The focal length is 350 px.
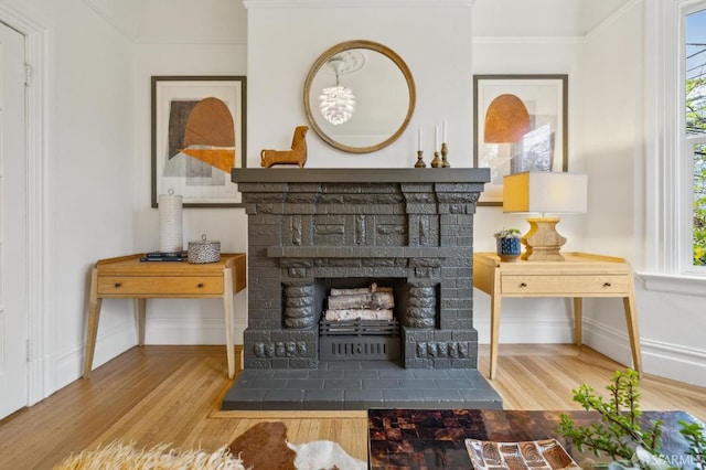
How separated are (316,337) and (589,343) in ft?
7.40

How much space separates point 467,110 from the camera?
2.46m

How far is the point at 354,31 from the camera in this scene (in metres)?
2.48

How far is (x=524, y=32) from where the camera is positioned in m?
2.89

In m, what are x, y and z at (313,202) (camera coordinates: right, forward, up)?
(-0.25, 2.24, 0.21)

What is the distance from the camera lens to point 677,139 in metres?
2.28

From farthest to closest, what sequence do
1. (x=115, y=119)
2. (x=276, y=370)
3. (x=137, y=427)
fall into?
(x=115, y=119), (x=276, y=370), (x=137, y=427)

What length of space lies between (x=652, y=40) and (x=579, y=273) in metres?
1.65

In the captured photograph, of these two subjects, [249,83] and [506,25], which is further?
[506,25]

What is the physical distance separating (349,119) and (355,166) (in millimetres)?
334

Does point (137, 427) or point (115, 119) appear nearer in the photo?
point (137, 427)

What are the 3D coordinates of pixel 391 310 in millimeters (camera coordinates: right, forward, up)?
(266, 2434, -529)

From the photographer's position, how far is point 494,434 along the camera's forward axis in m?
1.05

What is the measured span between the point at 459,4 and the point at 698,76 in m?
1.60

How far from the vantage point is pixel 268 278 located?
229 centimetres

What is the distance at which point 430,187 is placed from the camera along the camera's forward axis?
221 cm

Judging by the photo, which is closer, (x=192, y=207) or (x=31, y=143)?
(x=31, y=143)

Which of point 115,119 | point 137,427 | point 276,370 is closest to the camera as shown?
point 137,427

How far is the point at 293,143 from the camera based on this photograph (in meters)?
2.33

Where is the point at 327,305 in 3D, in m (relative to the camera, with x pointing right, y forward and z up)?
(-0.19, 2.60, -0.52)

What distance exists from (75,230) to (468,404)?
2.69 m

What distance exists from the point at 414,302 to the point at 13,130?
2.54 m

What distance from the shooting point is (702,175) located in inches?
87.6
